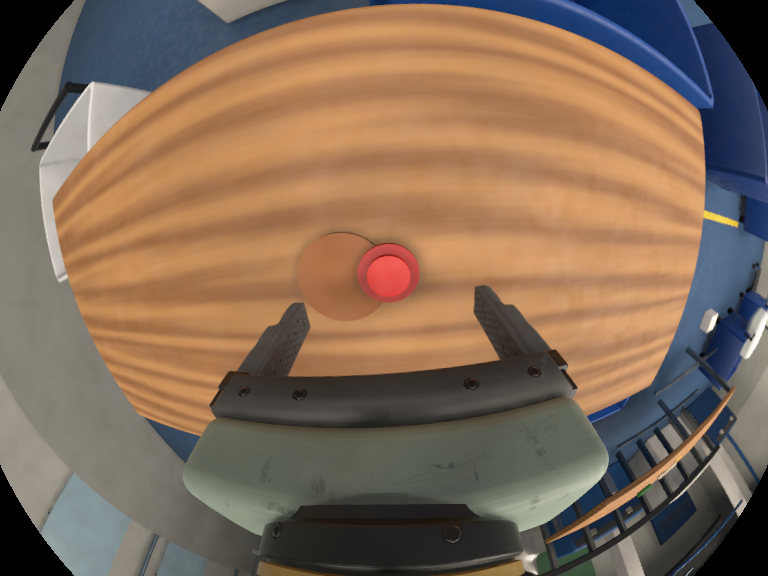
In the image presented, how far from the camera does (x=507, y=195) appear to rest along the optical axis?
0.607 feet

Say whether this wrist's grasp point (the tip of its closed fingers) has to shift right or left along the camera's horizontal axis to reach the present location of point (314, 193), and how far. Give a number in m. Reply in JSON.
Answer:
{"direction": "left", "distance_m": 0.059}

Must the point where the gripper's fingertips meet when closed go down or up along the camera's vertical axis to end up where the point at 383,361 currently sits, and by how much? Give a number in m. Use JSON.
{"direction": "down", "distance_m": 0.062}

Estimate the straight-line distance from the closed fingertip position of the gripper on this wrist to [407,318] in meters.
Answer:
0.072

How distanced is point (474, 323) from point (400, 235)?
0.362ft

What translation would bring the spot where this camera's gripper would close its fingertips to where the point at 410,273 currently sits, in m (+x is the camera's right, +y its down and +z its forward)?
(0.018, -0.025, 0.040)

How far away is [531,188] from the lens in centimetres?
18.1

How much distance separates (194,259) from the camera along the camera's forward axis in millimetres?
211

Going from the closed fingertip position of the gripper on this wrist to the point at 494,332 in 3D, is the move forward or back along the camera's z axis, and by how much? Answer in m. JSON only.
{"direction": "back", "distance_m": 0.038}

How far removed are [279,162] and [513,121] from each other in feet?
0.641

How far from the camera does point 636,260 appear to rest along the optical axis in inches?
7.86

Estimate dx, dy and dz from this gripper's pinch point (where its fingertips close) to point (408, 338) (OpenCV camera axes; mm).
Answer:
(20, 35, 76)

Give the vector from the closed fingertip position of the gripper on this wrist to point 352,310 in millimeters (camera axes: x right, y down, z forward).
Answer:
(-31, 7, 60)

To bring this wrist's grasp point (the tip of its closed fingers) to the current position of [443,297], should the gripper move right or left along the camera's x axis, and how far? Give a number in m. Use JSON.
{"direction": "right", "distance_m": 0.049}

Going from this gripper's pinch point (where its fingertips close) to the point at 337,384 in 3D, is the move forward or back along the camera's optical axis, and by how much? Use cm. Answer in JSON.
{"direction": "back", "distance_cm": 9.1}

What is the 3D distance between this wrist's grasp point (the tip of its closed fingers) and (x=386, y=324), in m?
0.074

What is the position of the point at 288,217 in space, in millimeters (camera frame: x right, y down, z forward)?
(-79, -59, 196)

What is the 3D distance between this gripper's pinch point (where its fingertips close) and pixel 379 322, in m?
0.073

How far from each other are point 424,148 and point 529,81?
4.78 inches

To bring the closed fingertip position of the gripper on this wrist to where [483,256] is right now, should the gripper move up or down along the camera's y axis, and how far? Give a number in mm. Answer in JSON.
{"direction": "up", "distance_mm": 40}
